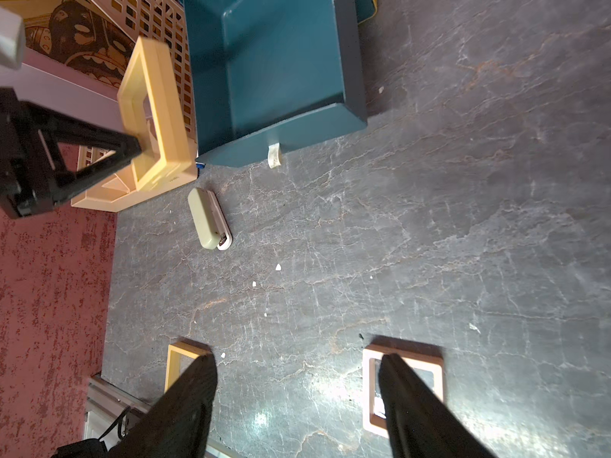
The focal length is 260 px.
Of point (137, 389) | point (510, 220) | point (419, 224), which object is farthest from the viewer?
point (137, 389)

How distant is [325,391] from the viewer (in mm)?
298

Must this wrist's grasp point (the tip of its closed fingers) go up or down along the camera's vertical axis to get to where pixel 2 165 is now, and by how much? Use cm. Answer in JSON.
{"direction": "up", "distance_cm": 8.5}

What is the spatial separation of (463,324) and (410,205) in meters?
0.113

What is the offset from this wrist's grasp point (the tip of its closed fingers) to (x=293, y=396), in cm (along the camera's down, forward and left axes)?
(14.3, 22.2, 1.2)

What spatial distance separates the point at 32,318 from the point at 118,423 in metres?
0.287

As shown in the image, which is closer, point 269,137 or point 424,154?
point 269,137

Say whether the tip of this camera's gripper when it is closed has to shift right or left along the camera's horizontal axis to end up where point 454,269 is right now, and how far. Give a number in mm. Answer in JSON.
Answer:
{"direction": "right", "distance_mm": 142}

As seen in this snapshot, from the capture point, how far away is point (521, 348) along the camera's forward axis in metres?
0.218

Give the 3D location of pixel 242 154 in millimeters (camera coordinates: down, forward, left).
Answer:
(-80, 288, 73)

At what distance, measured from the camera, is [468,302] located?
23.9 centimetres

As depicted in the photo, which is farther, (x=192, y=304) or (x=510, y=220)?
(x=192, y=304)

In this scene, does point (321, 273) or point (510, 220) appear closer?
point (510, 220)

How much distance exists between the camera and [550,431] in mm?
206

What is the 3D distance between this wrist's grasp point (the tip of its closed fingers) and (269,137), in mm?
205

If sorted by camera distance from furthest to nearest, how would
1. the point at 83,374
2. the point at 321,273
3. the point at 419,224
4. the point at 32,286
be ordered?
the point at 83,374 > the point at 32,286 > the point at 321,273 > the point at 419,224

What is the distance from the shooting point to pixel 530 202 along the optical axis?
225 mm

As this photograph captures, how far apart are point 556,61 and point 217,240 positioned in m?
0.402

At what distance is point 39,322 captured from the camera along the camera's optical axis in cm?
53.4

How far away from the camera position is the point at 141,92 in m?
0.230

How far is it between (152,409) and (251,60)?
35.3 centimetres

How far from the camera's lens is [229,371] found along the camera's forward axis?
0.376 metres

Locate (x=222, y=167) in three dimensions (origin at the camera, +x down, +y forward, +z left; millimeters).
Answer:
(-99, 435, 146)

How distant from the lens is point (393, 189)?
0.283 metres

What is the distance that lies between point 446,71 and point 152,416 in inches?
13.26

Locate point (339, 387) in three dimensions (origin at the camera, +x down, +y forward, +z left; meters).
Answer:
(0.164, 0.291, -0.037)

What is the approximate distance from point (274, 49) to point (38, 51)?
0.298 m
